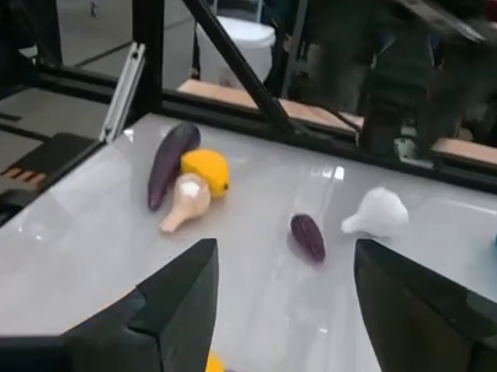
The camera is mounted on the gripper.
L/R of the white bulb w.r.t. gripper: right
the white bulb approach depth from the jaw tips: 0.296 m
